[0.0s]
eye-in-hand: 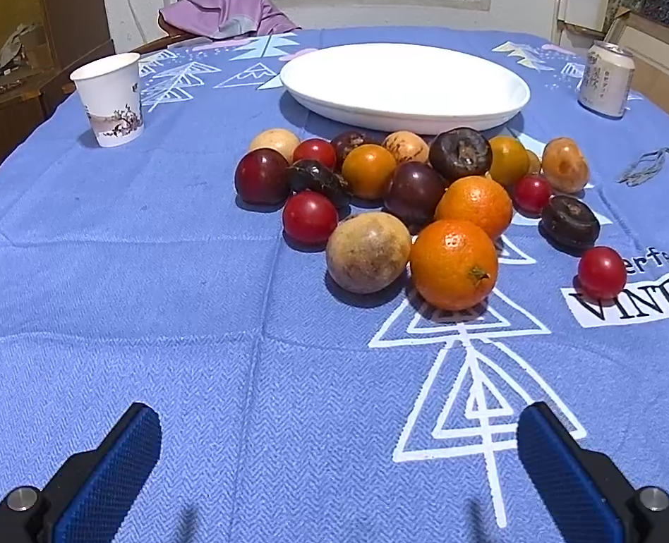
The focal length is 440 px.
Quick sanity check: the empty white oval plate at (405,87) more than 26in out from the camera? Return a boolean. False
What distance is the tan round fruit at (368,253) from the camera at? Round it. Approximately 8in.
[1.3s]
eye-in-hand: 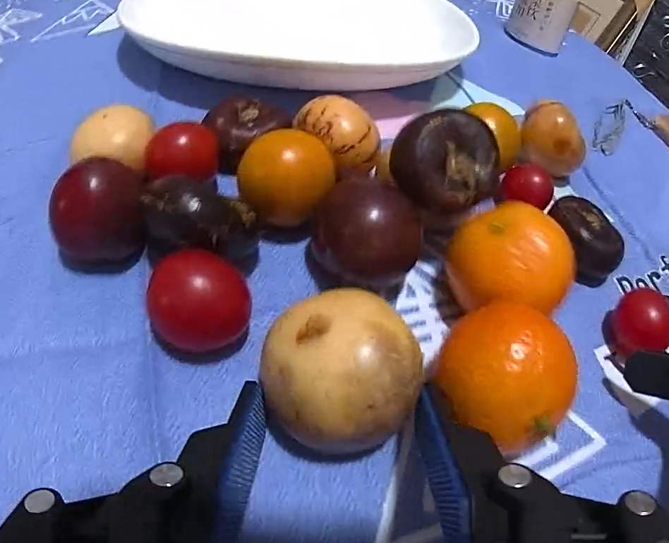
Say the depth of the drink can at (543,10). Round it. Approximately 13in.
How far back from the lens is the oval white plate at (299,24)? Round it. Approximately 12in.
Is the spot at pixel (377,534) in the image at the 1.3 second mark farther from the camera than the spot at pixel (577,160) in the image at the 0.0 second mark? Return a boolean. False
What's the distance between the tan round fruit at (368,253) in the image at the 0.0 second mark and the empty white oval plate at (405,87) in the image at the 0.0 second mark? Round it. Approximately 12in.
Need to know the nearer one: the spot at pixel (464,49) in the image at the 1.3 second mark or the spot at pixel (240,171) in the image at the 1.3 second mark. The spot at pixel (240,171) in the image at the 1.3 second mark.
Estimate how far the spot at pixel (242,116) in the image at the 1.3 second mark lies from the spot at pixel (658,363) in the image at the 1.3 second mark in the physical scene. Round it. Approximately 8in.
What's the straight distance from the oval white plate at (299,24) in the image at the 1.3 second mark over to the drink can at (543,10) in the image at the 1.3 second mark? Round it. Approximately 10in.
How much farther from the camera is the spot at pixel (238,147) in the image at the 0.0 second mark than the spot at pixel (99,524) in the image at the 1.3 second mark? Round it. 12in.
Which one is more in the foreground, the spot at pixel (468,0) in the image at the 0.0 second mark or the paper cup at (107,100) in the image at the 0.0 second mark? The paper cup at (107,100) in the image at the 0.0 second mark.
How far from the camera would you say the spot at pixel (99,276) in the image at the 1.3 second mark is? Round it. Approximately 6in.
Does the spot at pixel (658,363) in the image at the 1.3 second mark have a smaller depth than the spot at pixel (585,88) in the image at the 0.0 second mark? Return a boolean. True
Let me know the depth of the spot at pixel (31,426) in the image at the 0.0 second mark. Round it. Approximately 6in.
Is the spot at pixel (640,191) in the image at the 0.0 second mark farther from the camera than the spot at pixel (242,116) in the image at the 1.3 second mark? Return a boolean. True
